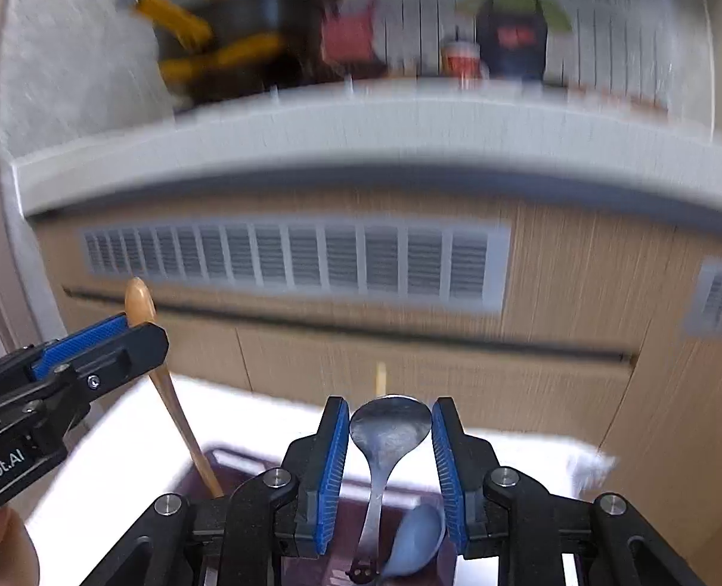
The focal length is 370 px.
[request] Let me know the depth of the surface at (273,189). Use cm. Round it.
[reply] The distance from the camera to the surface at (273,189) comes out to 33 centimetres.
[request] The surface at (634,387) or the surface at (370,525), farther from camera?
[reply] Ranking the surface at (634,387) and the surface at (370,525) by depth, the farther comes out as the surface at (634,387).
[request] Which is nearest the camera out of the surface at (518,493) and the surface at (527,174)?
[reply] Measured from the camera, the closer of the surface at (518,493) and the surface at (527,174) is the surface at (518,493).
[request] The surface at (663,404) is how far from the camera? Use cm. Round it.
[reply] The image puts the surface at (663,404) at a depth of 29 centimetres.
[request] What's the z-distance of the surface at (641,432) from the camera? Use cm. Round it.
[reply] The estimated depth of the surface at (641,432) from the camera is 31 centimetres.
[request] distance from the surface at (634,387) to the surface at (518,493)? Use cm. Round it.
[reply] The distance of the surface at (634,387) from the surface at (518,493) is about 34 centimetres.
[request] How far is it from the surface at (663,404) over to the surface at (273,189)? Use cm. Round it.
[reply] In the real scene, the surface at (663,404) and the surface at (273,189) are separated by 47 centimetres, point to point.
